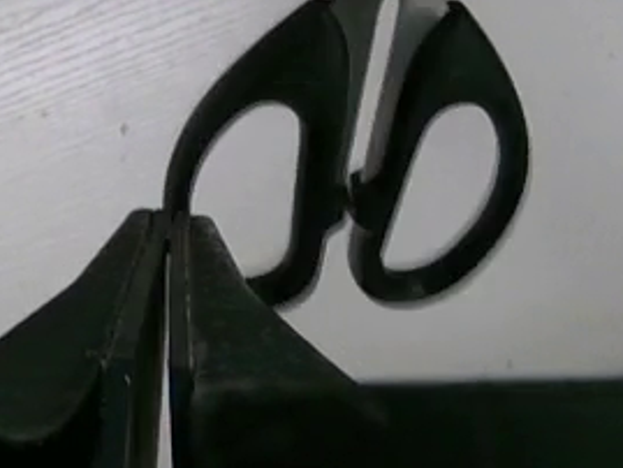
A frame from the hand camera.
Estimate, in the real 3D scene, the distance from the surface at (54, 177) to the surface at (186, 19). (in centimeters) 9.6
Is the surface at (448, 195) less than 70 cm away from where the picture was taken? Yes
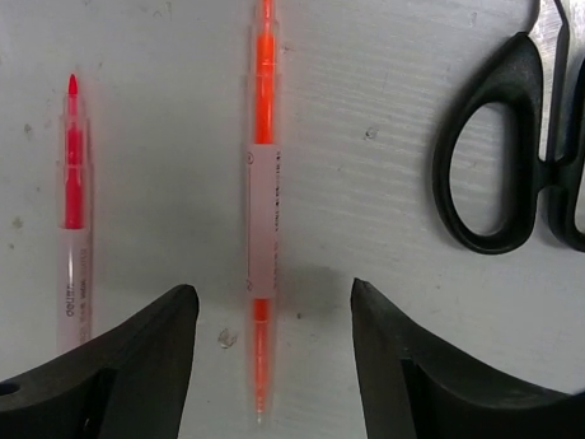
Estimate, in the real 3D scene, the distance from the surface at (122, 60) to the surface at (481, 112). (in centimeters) 10.5
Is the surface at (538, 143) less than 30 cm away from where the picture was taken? Yes
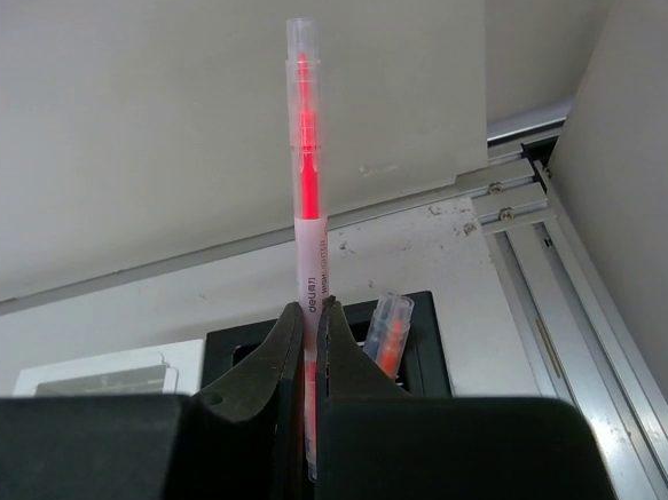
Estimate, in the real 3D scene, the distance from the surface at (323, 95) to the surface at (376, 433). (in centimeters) 30.8
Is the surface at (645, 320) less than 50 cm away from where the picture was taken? Yes
